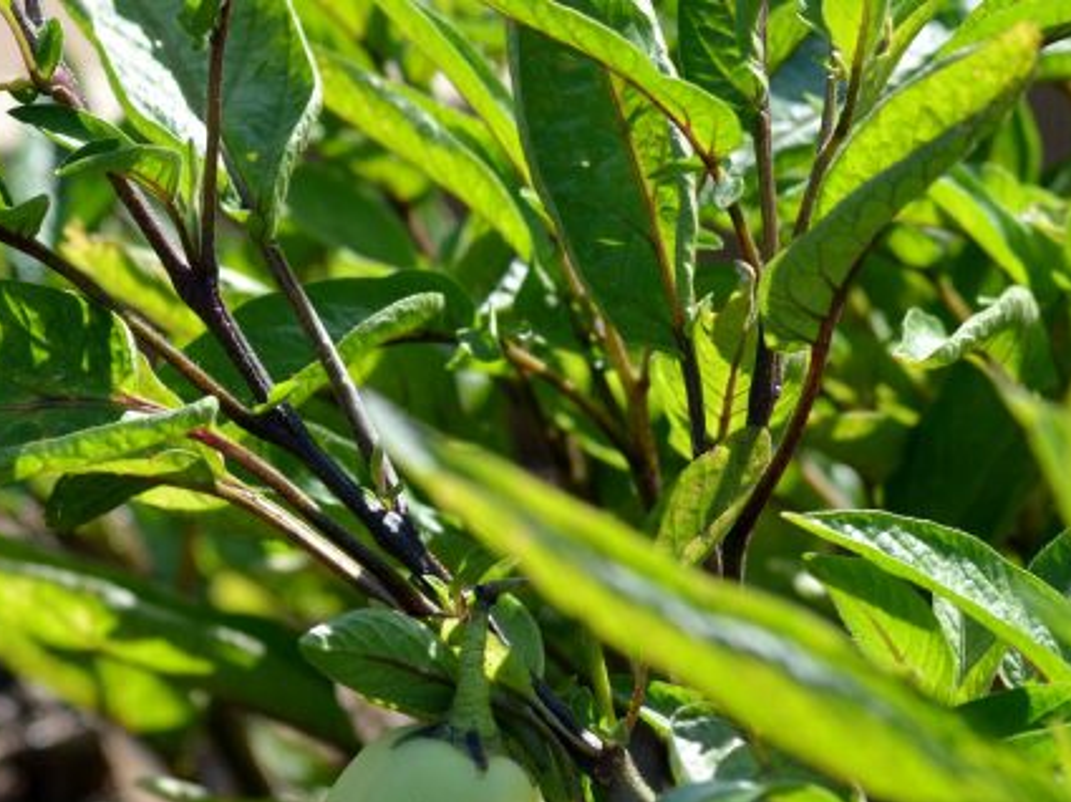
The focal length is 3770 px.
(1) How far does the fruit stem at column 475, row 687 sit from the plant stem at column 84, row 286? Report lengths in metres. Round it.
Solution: ~0.13 metres
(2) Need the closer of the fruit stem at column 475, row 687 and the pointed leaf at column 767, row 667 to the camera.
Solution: the pointed leaf
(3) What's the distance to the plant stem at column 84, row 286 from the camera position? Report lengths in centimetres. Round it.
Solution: ~85 centimetres
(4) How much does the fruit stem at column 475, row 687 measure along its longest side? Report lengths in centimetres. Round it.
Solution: ~4 centimetres
